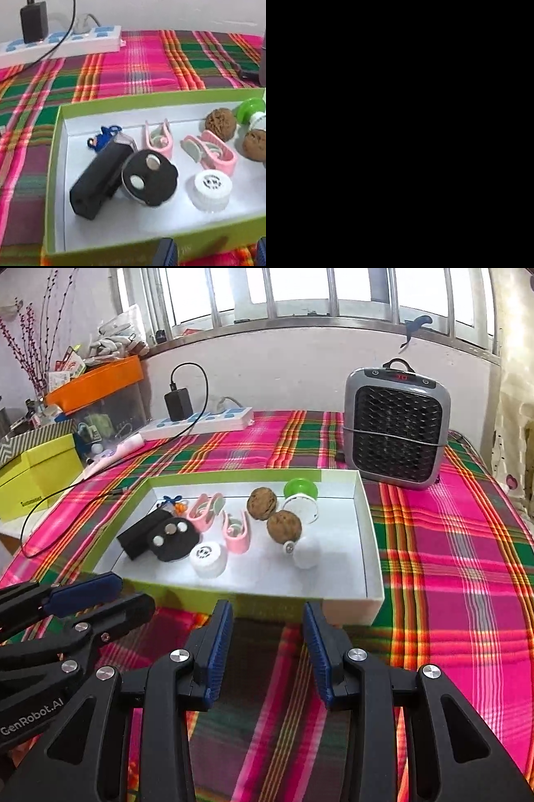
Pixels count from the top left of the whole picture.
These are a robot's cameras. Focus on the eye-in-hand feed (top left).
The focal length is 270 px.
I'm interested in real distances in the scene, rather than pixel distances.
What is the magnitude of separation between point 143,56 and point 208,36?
0.167 m

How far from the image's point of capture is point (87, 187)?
0.173 m

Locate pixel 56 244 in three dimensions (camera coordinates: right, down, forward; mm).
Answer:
(-48, 62, 149)

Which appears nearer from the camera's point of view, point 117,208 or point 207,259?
point 207,259

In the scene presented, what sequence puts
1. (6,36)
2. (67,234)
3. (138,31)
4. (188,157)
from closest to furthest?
(67,234)
(188,157)
(138,31)
(6,36)

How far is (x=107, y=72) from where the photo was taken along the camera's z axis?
0.371 m

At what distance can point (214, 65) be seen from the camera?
1.274ft

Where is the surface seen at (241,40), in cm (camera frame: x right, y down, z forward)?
(20.3, -19.3, 49.8)

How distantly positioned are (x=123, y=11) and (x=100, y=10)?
0.173 ft

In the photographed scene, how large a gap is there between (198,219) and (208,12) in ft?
1.730

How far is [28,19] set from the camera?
41.4 centimetres

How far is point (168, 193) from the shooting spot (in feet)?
0.604

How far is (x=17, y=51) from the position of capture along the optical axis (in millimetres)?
422

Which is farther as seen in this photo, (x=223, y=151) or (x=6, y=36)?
(x=6, y=36)

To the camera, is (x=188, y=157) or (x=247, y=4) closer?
(x=188, y=157)

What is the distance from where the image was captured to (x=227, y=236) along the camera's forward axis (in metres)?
0.141

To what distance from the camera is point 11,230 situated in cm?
18.3

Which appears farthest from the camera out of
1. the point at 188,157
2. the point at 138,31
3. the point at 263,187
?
the point at 138,31

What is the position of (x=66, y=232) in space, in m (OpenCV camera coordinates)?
(-0.048, 0.065, 0.176)

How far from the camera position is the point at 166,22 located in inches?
22.90

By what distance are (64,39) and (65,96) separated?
15.3 cm

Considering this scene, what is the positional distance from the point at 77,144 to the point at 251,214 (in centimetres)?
16.2
